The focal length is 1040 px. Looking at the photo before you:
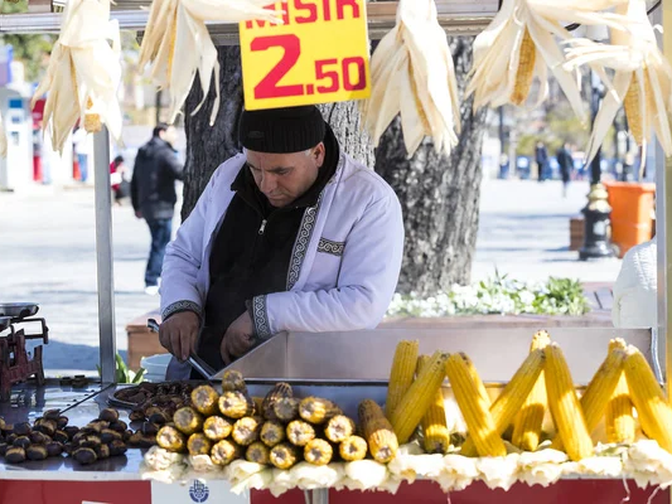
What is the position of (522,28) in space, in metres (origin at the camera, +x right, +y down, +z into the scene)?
(0.46, -0.55, 2.57)

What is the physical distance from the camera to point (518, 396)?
273cm

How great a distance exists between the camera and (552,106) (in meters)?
47.4

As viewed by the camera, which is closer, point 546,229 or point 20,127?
point 546,229

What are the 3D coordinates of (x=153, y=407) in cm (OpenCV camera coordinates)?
(-56, 48, 316)

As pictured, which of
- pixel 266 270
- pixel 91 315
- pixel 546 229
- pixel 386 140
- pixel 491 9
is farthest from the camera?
pixel 546 229

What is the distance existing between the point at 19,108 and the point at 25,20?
1347 inches

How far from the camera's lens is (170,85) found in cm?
264

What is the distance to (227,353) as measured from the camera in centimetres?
394

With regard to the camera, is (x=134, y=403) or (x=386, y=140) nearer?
(x=134, y=403)

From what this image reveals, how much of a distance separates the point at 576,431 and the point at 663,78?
0.91m

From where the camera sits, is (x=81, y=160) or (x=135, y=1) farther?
(x=81, y=160)

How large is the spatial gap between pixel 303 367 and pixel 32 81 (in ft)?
119

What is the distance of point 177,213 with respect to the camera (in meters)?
23.5

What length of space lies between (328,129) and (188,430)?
1.80 meters

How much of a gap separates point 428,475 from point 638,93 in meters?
1.08

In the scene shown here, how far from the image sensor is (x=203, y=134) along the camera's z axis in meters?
6.08

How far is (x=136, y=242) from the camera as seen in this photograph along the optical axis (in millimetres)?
18635

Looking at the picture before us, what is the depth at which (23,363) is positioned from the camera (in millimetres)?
3825

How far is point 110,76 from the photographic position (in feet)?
8.81

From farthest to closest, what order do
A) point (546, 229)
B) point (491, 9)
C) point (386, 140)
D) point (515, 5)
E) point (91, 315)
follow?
point (546, 229) → point (91, 315) → point (386, 140) → point (491, 9) → point (515, 5)

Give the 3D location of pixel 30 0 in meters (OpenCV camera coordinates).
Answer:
(-0.98, -0.81, 3.30)

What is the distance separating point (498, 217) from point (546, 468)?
22.1 metres
